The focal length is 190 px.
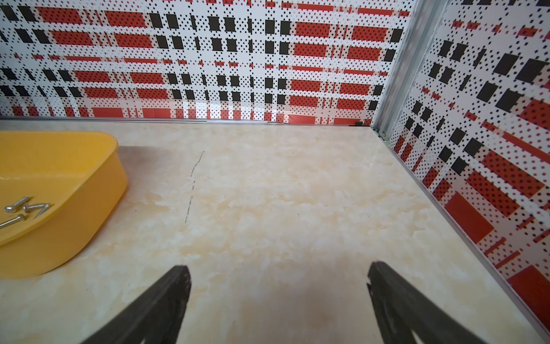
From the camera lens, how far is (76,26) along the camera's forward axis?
1.220ft

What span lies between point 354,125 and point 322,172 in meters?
0.237

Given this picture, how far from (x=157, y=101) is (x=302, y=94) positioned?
1.155ft

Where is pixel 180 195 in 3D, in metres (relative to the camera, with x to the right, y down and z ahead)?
(-0.135, 0.034, 0.273)

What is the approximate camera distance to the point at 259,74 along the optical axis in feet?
1.441

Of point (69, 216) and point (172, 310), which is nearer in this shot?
point (172, 310)

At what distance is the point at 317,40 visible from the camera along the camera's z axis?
1.316 feet

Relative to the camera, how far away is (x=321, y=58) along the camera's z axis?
421mm

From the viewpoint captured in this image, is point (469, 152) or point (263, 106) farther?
point (263, 106)

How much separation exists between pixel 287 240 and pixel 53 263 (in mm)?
229

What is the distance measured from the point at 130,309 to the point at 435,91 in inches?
19.07

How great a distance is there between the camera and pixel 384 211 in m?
0.271

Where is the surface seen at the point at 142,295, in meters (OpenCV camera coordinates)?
(-0.050, 0.044, 0.073)

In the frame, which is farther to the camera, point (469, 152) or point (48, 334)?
point (469, 152)

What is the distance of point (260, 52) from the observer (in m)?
0.412

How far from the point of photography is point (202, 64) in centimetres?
42.5

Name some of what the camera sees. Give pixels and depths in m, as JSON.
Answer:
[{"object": "yellow storage box", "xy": [74, 238], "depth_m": 0.189}]

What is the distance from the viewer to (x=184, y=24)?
0.381m
